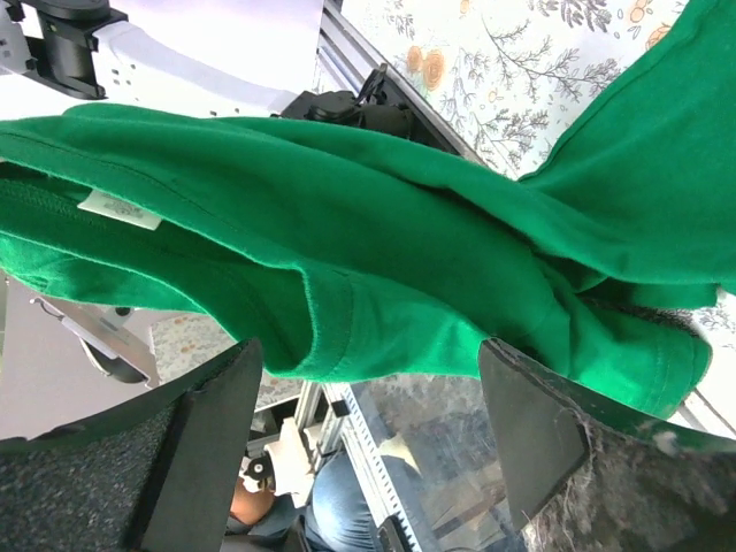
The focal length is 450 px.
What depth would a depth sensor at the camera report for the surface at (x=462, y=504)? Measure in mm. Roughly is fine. 503
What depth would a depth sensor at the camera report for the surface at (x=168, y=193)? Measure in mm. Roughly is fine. 181
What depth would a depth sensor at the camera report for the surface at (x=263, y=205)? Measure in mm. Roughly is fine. 201
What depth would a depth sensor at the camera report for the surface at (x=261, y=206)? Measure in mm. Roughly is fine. 200
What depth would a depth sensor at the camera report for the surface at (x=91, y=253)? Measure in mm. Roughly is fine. 183
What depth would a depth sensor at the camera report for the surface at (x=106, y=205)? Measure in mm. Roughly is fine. 185
